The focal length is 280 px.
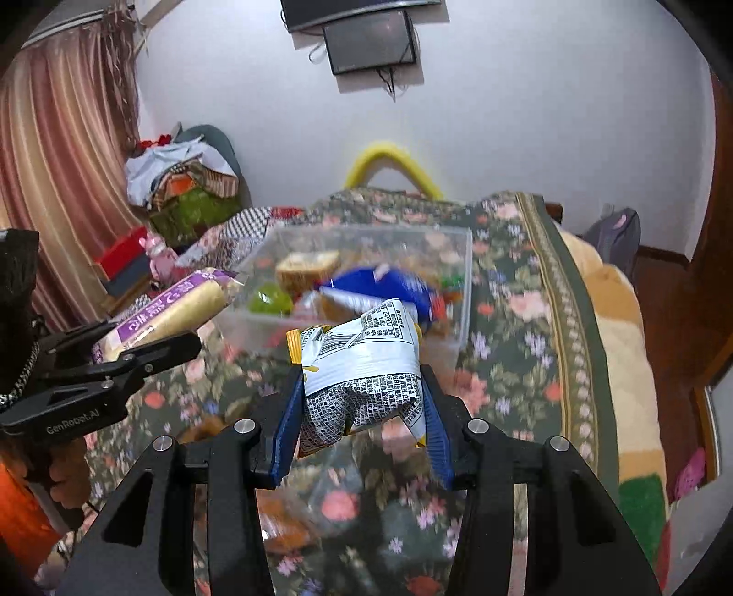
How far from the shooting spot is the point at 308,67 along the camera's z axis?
103.1 centimetres

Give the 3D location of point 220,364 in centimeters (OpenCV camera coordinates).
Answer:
(-16.7, 7.3, 30.9)

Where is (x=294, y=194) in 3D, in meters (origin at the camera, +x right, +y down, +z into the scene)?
(-0.380, -0.655, 1.577)

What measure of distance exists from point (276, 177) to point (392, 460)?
1.675 m

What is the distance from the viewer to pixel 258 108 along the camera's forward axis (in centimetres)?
124.0

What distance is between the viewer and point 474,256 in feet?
1.270

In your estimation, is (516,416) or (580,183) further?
(580,183)

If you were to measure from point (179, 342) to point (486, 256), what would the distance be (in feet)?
1.286

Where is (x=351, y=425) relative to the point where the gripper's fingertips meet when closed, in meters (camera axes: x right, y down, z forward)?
(-0.004, 0.010, -0.027)

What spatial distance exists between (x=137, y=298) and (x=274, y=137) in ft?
3.650

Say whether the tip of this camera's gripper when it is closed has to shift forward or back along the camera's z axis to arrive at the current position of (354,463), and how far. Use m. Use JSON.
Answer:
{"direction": "forward", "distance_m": 0.064}

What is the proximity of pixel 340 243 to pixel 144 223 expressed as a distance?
1.720 meters

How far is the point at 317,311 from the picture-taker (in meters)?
0.261

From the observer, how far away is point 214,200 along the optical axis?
1420 millimetres

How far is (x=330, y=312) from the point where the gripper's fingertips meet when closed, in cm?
11.7

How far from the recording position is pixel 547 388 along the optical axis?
0.204 m

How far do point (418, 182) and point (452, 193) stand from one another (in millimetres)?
185

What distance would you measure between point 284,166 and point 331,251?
1.381 meters

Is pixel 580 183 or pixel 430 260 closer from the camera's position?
pixel 430 260

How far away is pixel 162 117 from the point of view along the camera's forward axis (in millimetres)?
1335

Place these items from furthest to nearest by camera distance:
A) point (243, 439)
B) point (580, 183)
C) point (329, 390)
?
point (580, 183) → point (329, 390) → point (243, 439)

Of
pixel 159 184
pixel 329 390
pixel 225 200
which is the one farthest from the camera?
pixel 225 200

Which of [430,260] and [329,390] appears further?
[430,260]

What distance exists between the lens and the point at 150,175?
1.183 metres

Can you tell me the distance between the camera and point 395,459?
19.0 centimetres

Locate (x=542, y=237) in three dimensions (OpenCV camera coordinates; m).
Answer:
(0.307, -0.110, 0.391)

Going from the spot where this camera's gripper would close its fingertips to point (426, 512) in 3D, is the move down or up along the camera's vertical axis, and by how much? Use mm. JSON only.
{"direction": "down", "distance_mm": 110}
